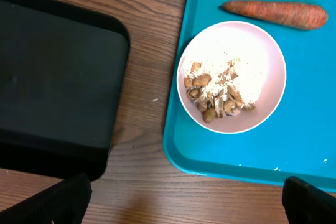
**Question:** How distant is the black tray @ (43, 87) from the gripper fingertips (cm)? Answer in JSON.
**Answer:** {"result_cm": 23.7}

